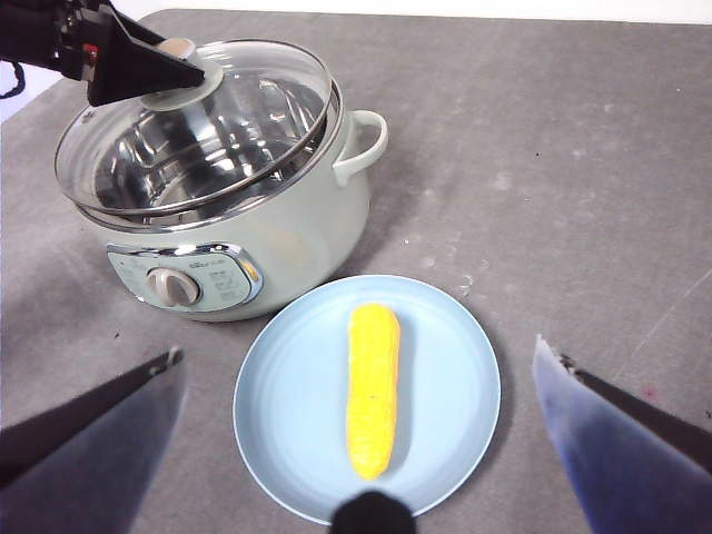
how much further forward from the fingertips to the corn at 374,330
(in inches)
8.8 inches
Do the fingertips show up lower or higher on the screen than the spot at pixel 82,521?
higher
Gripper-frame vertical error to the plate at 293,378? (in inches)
6.3 inches down
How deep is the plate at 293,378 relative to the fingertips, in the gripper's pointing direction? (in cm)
23.0 centimetres
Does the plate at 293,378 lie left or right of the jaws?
left
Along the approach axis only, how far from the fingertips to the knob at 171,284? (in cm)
23.1 centimetres
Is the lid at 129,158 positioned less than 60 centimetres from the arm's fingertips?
yes
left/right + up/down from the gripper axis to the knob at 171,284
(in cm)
14.4 centimetres left, 7.7 centimetres down
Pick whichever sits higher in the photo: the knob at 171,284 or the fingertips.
the knob at 171,284
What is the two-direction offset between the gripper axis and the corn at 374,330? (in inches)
0.3 inches right, 4.4 inches down
